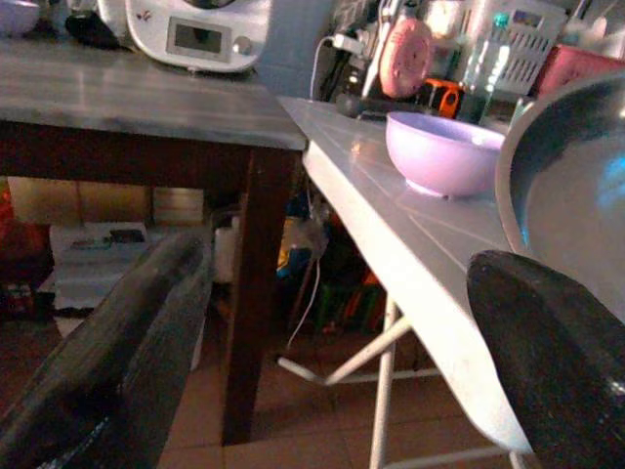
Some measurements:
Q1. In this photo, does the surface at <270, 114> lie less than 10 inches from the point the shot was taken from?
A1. No.

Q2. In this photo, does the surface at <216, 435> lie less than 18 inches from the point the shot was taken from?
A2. No.

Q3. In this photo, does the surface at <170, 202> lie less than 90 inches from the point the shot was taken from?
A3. Yes.

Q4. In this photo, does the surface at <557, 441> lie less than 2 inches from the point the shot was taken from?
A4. No.

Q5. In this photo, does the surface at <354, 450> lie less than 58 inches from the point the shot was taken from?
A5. Yes.

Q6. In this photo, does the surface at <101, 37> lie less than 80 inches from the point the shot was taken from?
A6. Yes.

